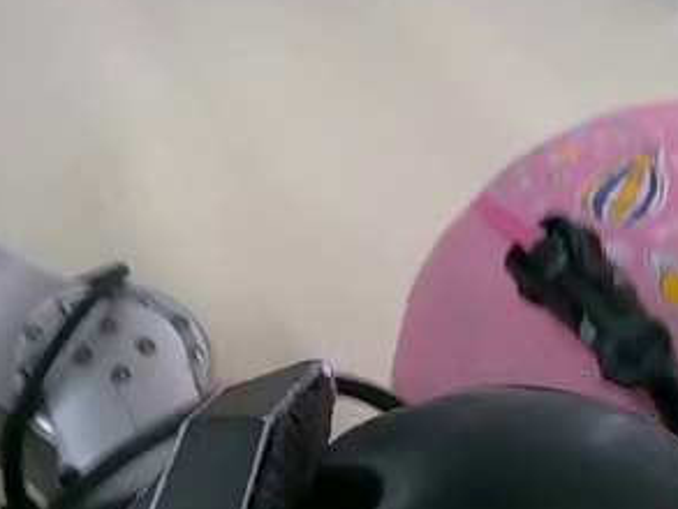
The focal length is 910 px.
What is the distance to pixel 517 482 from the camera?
71 millimetres

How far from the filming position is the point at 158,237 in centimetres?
45.0

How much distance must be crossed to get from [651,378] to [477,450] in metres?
0.09

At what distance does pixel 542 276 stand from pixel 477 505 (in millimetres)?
107

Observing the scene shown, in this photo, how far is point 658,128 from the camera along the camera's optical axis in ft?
0.72

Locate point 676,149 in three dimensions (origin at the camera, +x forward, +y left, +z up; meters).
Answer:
(0.209, -0.080, 0.025)

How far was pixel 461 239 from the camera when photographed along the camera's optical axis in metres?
0.23

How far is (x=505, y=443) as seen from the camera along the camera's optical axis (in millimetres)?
76

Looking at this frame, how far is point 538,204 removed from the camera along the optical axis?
0.22 m

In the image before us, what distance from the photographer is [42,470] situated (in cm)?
25.4

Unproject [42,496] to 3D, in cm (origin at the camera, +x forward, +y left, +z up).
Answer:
(26.1, 8.4, -6.9)

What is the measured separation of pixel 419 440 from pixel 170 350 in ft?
0.65

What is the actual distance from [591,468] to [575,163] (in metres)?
0.16

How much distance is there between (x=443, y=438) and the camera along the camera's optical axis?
78 mm

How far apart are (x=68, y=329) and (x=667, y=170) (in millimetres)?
164

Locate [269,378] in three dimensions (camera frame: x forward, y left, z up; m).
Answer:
(0.087, 0.006, -0.012)

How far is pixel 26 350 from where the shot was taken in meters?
0.26
